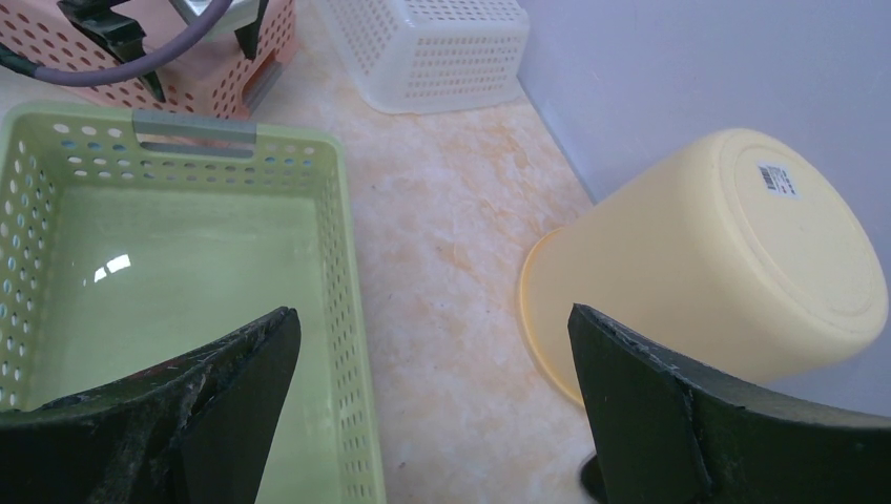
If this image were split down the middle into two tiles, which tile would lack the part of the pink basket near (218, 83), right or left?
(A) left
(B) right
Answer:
B
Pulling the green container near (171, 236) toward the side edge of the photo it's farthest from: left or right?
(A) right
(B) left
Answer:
A
